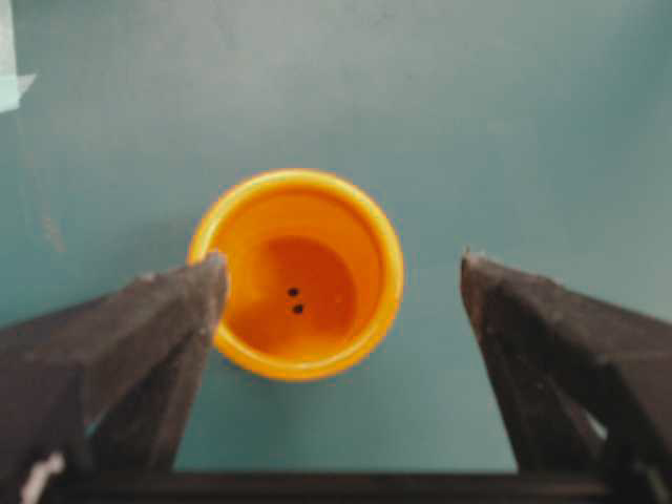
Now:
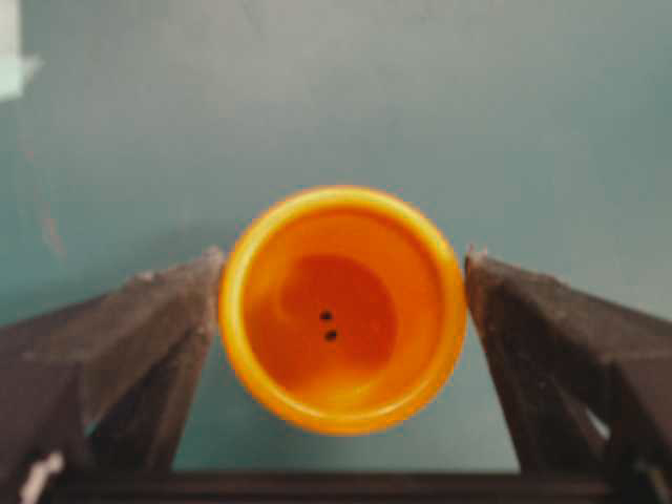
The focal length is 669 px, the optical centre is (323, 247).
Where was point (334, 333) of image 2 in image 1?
[301, 307]
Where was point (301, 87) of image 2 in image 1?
[270, 91]
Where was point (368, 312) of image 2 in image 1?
[332, 287]
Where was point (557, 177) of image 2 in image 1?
[502, 164]
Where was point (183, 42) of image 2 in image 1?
[163, 55]
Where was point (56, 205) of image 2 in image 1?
[53, 202]
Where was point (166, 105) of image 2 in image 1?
[149, 111]
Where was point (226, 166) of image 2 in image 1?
[203, 163]
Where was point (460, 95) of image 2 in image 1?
[413, 93]
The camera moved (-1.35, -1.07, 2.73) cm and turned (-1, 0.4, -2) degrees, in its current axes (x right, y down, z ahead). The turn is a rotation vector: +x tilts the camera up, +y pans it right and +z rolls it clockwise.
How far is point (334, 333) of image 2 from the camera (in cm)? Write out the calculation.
Same point in image 1: (301, 307)
Lens distortion: small
With the camera's turn undone = (301, 307) rotated by (1, -0.4, 2) degrees = (294, 294)
Shift in x = 294 - 334 = -40 px
Pixels from centre = 294 - 323 = -29 px
Depth = (focal length * move right - pixels from centre * move ahead) / shift = (669 * (-1.35) - (-29) * 2.73) / (-40) = (-903.15 - (-79.17)) / (-40) = -823.98 / (-40) = 20.6 cm
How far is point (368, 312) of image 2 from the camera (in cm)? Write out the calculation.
Same point in image 1: (332, 287)
Lens distortion: small
With the camera's turn undone = (332, 287) rotated by (1, -0.4, 2) degrees = (326, 276)
Shift in x = 326 - 368 = -42 px
Pixels from centre = 326 - 323 = 3 px
Depth = (focal length * move right - pixels from centre * move ahead) / shift = (669 * (-1.35) - 3 * 2.73) / (-42) = (-903.15 - 8.19) / (-42) = -911.34 / (-42) = 21.7 cm
